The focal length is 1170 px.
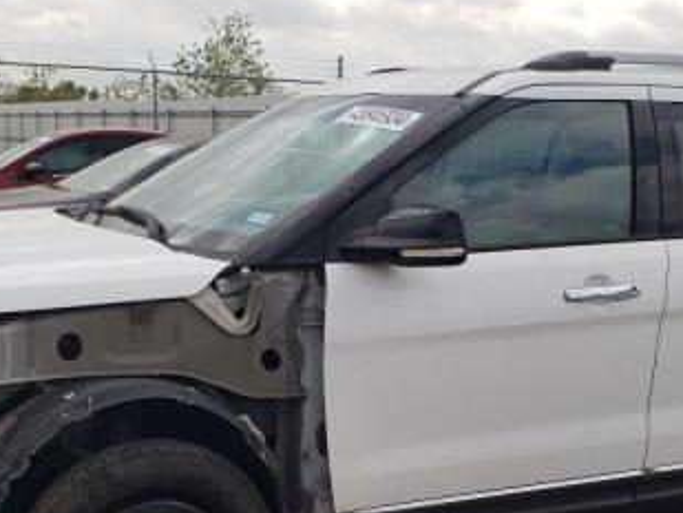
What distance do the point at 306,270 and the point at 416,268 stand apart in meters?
0.34

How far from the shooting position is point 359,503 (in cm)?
362

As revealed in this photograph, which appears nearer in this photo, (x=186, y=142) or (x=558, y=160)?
(x=558, y=160)

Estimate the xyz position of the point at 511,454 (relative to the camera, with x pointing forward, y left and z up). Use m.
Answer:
(3.79, -0.56, -0.65)

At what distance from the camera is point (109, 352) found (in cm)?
338

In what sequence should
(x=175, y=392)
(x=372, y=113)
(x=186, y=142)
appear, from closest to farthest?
(x=175, y=392) < (x=372, y=113) < (x=186, y=142)

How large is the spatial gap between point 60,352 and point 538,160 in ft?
5.43

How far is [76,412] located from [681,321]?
2.05 metres

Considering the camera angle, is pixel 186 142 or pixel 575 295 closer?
pixel 575 295

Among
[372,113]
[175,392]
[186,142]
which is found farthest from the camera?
[186,142]

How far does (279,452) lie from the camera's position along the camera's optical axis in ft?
11.8

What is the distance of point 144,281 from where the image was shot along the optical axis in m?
3.41

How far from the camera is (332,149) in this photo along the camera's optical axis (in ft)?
13.0

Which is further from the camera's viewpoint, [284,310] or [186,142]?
[186,142]

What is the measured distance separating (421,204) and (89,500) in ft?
4.40

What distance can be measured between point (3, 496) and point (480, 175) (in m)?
1.76

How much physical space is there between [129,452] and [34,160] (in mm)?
10455

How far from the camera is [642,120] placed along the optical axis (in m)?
4.09

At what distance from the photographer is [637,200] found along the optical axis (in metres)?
4.01

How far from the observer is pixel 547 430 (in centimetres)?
384

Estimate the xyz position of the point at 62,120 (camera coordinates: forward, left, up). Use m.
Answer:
(26.90, 6.22, 3.01)

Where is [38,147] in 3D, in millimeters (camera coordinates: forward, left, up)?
(13417, 3379, 1207)

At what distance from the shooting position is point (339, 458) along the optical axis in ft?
11.7
